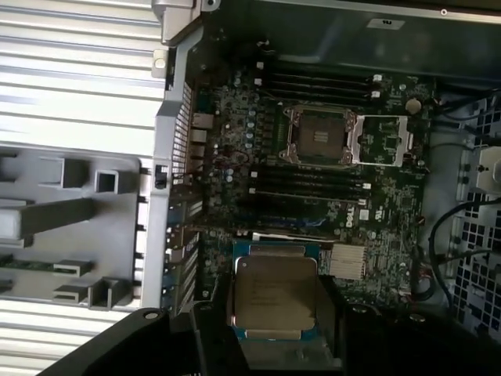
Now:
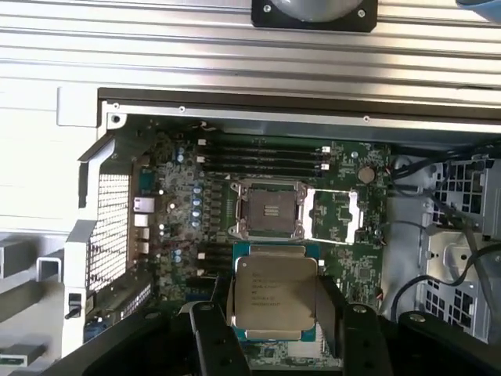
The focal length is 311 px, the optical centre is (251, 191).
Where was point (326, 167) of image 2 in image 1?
[377, 94]
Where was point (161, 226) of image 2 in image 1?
[216, 146]
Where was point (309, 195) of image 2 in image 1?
[358, 122]
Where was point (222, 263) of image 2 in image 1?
[270, 185]
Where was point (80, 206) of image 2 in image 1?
[166, 89]
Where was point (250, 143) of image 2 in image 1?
[304, 71]
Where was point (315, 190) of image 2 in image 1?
[364, 116]
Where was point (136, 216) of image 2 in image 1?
[195, 131]
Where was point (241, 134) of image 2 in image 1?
[295, 62]
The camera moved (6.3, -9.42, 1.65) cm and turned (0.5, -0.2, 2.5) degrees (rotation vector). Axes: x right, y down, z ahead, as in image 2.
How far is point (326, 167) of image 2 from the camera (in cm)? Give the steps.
Same point in image 1: (377, 94)
Lens distortion: small
Corrected for the turn = (377, 94) rotated by (-0.5, 0.2, -2.5) degrees = (374, 91)
Shift in y = 91 - 167 = -76 px
Pixels from centre = 91 - 191 = -100 px
Depth = (focal length * move down - pixels from centre * move ahead) / shift = (311 * (-9.42) - (-100) * 1.65) / (-76) = (-2929.62 - (-165)) / (-76) = -2764.62 / (-76) = 36.4 cm
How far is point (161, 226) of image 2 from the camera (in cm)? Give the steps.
Same point in image 1: (216, 146)
Lens distortion: small
Corrected for the turn = (216, 146) rotated by (-0.5, 0.2, -2.5) degrees = (215, 150)
Shift in y = 150 - 226 = -76 px
Pixels from centre = 150 - 191 = -41 px
Depth = (focal length * move down - pixels from centre * move ahead) / shift = (311 * (-9.42) - (-41) * 1.65) / (-76) = (-2929.62 - (-67.65)) / (-76) = -2861.97 / (-76) = 37.7 cm
